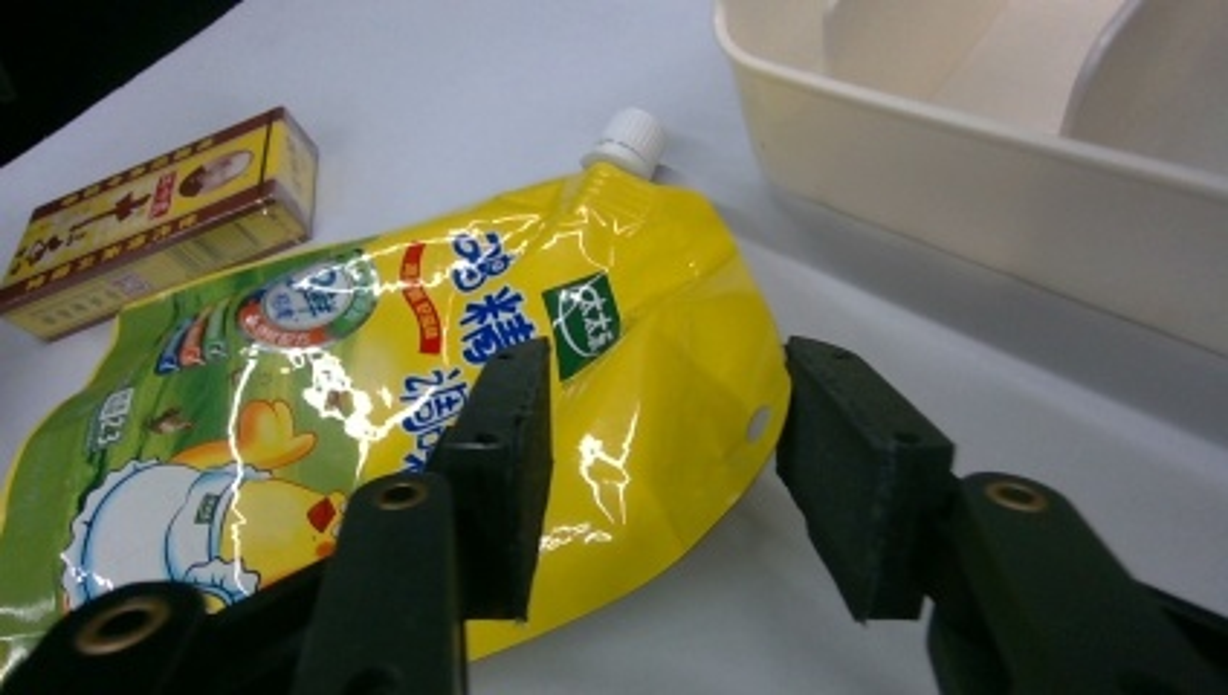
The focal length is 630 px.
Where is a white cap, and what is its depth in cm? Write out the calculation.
Pixel: (629, 146)
Edge pixels: (602, 136), (662, 148)
Apparent size = sqrt((662 - 602)^2 + (148 - 136)^2) = 61 px
Actual size: about 1.9 cm
Distance = focal length * actual size / apparent size = 630 * 1.9 / 61 = 19.6 cm
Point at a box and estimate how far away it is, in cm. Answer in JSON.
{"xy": [207, 209], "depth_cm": 22.9}
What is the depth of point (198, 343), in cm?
17.7
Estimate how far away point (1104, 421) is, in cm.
13.0
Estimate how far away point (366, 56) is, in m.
0.31
